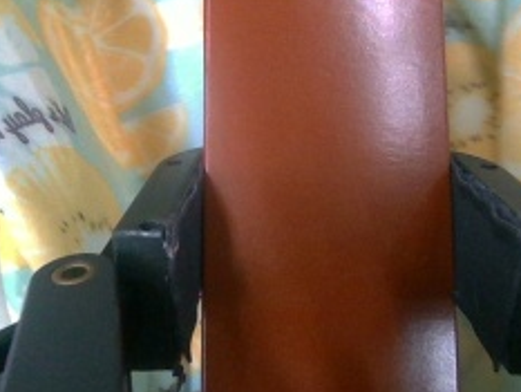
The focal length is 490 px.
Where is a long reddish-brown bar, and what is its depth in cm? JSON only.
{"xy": [332, 323], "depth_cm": 7.9}
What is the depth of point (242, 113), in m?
0.086
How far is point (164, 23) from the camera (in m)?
0.156
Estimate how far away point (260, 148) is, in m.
0.085
